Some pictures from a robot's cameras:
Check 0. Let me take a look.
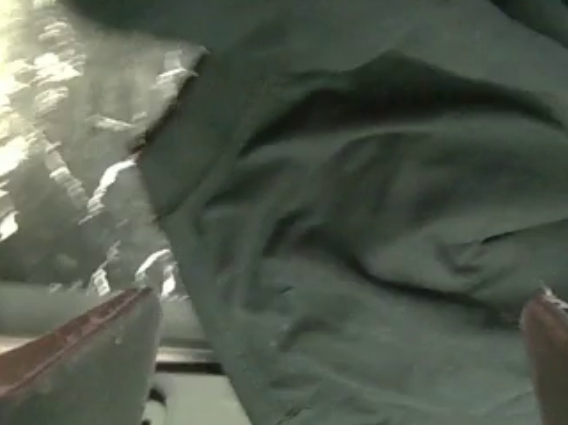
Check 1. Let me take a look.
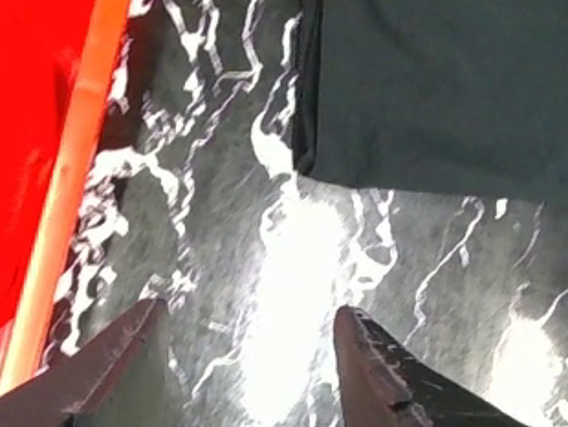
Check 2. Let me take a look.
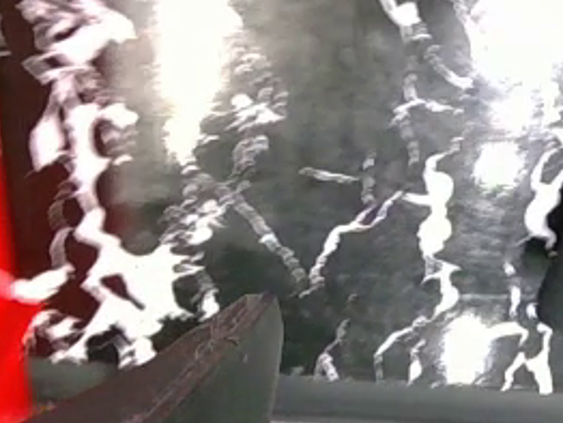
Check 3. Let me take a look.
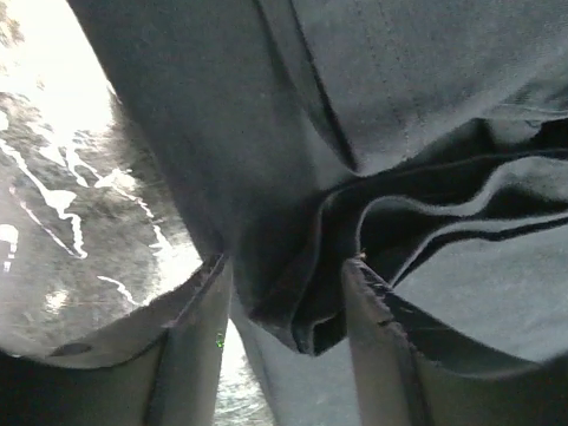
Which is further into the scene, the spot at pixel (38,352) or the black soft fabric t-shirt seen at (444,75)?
the spot at pixel (38,352)
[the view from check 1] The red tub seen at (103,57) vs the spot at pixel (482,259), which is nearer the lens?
the red tub seen at (103,57)
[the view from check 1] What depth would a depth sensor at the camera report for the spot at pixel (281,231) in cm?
37.6 cm
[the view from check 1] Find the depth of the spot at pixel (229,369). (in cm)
37.6 cm
